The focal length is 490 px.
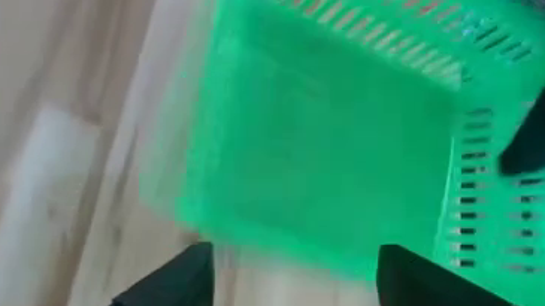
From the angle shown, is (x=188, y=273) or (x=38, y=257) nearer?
(x=188, y=273)

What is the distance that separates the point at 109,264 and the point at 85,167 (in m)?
0.06

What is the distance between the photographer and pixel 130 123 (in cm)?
29.7

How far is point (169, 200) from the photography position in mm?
296

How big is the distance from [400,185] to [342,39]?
0.12 metres

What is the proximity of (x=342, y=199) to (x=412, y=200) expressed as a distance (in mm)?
60

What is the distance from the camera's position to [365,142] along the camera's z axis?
1.186ft

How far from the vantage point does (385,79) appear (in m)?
0.38

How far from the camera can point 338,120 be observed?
1.170 feet

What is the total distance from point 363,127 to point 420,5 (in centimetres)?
9.2

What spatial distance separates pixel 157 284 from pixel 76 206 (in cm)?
20.5

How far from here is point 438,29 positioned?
0.36m

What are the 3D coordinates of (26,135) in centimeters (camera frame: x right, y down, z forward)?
(-13.5, -1.0, 26.2)

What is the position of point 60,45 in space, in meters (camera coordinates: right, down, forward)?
(-0.126, -0.063, 0.288)

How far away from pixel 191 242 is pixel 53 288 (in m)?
0.08

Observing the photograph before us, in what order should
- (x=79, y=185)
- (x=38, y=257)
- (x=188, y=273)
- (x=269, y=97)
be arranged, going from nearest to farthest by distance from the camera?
(x=188, y=273) < (x=38, y=257) < (x=79, y=185) < (x=269, y=97)

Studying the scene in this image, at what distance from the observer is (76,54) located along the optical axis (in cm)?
29.1

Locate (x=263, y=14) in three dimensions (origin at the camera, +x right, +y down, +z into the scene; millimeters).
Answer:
(-7, -97, 347)

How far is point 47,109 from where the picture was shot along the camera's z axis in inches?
10.71

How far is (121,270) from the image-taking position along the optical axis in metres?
0.27

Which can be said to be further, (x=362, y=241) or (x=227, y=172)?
(x=362, y=241)

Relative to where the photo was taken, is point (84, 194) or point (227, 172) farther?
point (227, 172)

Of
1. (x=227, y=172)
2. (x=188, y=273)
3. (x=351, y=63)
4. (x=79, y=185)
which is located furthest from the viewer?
(x=351, y=63)
